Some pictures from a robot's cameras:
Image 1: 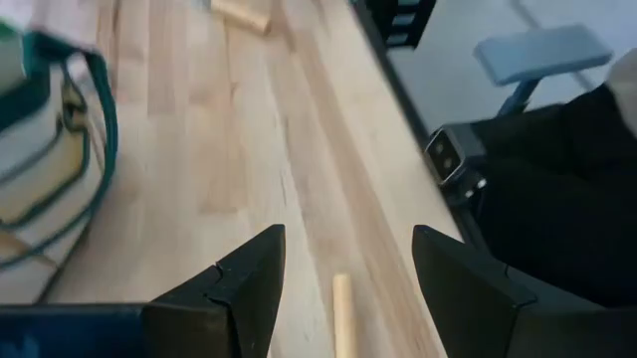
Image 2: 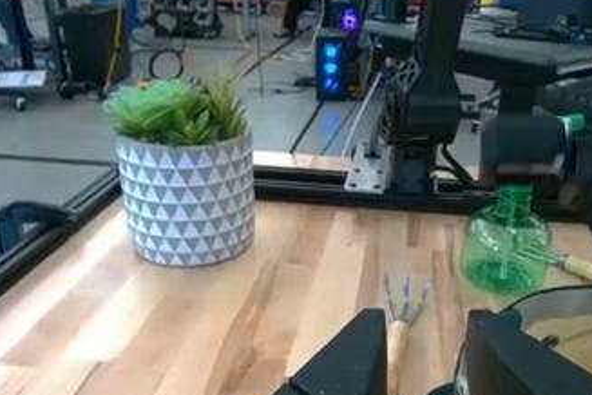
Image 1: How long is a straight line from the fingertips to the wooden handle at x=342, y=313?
15.6 centimeters
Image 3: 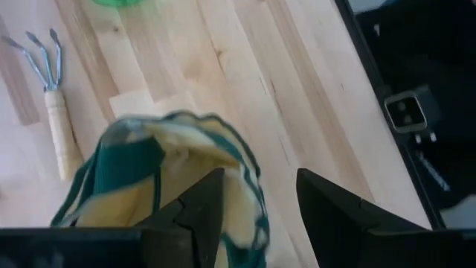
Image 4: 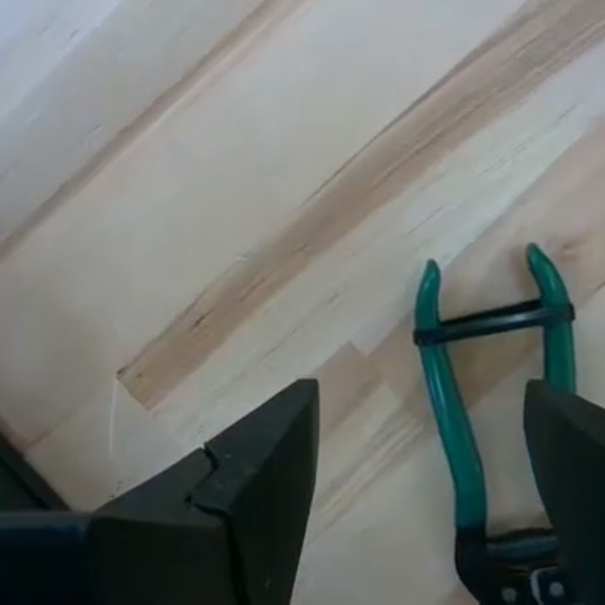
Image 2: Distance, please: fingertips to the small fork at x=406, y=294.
45.0 centimeters
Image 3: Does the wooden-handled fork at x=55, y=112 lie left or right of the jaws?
left
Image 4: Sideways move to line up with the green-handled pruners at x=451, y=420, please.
1.4 centimeters right
